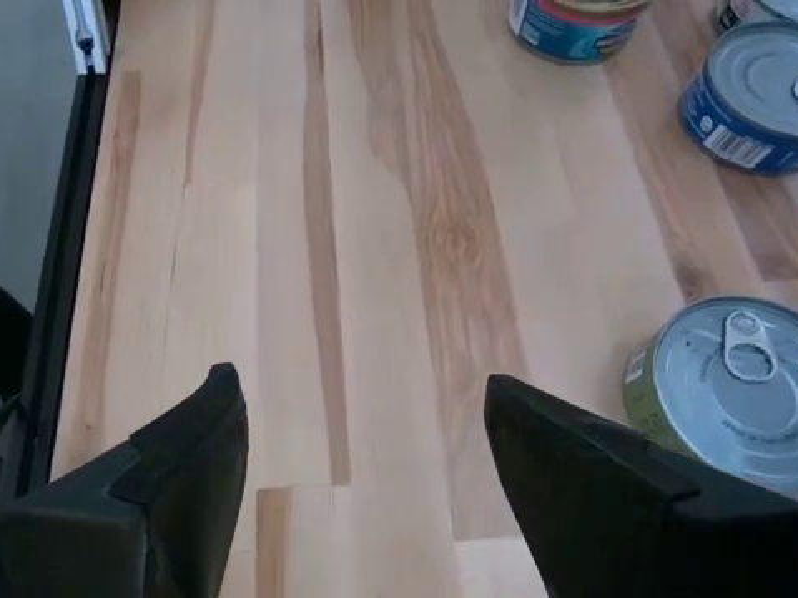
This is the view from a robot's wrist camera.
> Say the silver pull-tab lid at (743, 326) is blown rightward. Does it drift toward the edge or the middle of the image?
The edge.
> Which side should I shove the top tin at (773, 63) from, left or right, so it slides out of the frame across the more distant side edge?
Right.
